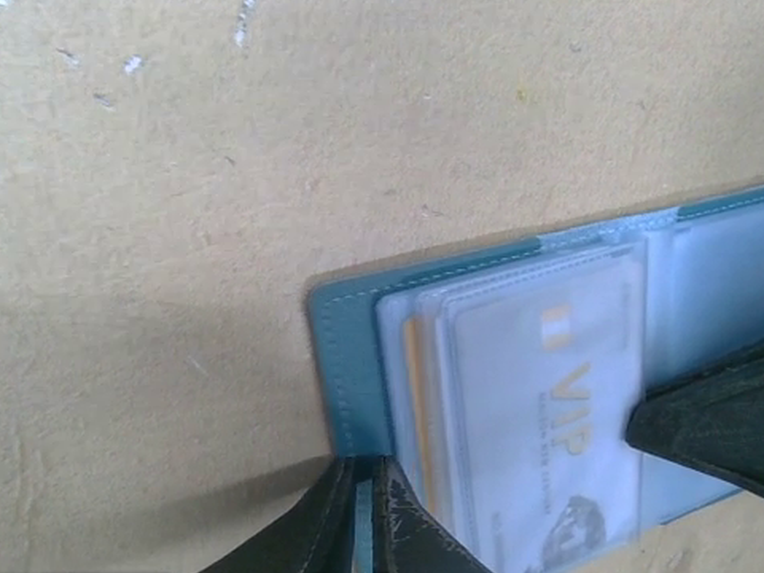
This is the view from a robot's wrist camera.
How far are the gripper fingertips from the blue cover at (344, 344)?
3.1 cm
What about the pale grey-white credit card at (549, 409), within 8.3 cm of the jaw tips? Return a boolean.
true
